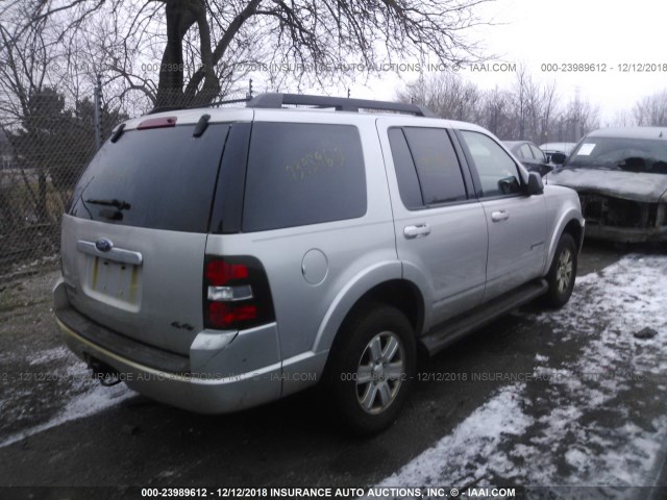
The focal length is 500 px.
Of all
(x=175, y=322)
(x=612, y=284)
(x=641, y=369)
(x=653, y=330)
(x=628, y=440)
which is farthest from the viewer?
(x=612, y=284)

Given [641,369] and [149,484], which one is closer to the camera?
[149,484]

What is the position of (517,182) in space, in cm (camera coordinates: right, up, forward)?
(157, 58, 425)

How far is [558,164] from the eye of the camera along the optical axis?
9.79m

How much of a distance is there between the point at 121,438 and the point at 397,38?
9.70 m

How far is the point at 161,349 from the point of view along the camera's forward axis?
2.43 meters

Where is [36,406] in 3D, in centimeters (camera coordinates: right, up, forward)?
(-200, -106, 334)

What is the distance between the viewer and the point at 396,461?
8.84ft

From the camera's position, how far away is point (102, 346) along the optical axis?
260 centimetres

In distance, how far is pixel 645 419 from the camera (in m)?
3.07

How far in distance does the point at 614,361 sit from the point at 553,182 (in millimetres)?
4766

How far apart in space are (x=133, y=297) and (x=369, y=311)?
1.24m

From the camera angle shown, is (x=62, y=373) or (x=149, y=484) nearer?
(x=149, y=484)

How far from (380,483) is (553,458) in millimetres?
971

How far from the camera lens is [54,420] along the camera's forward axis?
3186 millimetres

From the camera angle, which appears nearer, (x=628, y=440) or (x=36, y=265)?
(x=628, y=440)

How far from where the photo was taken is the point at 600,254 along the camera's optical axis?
775 centimetres

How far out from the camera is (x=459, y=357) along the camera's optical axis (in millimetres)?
4047

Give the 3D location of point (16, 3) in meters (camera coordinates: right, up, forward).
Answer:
(-4.93, 3.83, 7.71)

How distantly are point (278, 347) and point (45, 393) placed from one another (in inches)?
87.5

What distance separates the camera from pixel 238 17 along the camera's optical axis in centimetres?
1007

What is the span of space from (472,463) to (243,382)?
134 cm

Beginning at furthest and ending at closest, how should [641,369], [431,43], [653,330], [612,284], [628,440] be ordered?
1. [431,43]
2. [612,284]
3. [653,330]
4. [641,369]
5. [628,440]
